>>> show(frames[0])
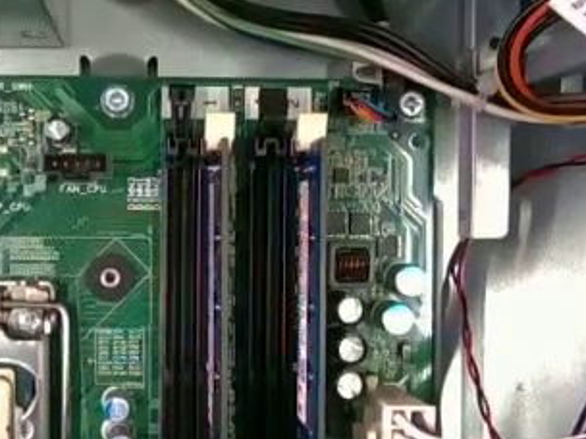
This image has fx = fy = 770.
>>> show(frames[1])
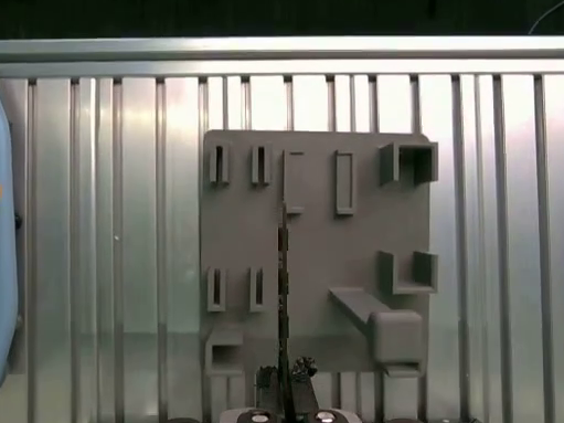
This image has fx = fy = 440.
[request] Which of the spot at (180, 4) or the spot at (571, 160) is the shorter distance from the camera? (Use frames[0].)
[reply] the spot at (180, 4)
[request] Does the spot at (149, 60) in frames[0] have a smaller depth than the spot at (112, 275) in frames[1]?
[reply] yes
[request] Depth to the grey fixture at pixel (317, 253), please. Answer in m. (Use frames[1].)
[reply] 0.398m
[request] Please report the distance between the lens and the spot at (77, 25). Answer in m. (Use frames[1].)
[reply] 1.187m
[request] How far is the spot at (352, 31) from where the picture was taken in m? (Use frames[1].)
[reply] 1.246m
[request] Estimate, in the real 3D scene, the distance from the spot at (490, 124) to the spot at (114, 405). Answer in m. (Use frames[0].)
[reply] 0.119m
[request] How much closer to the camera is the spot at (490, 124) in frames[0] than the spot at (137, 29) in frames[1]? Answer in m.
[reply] 0.990m
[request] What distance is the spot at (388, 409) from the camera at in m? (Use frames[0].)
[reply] 0.173m
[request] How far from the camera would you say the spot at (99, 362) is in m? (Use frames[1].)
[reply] 0.388m
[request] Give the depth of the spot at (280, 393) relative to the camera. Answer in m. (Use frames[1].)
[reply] 0.142m
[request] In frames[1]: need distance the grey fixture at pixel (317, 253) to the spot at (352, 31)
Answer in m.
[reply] 1.024m
